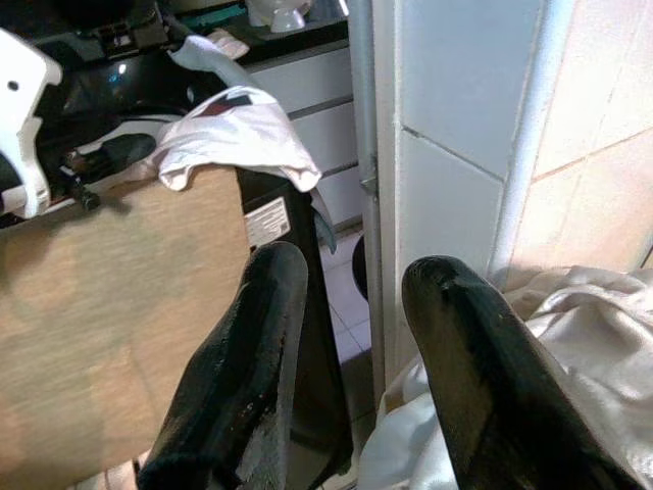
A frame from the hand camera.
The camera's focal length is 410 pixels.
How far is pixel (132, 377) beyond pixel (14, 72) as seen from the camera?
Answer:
about 8.4 inches
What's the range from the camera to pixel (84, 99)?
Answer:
about 23.8 inches
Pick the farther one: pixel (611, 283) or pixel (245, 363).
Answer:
pixel (611, 283)
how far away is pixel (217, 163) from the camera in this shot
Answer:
about 14.8 inches
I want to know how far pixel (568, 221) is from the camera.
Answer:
about 11.8 inches
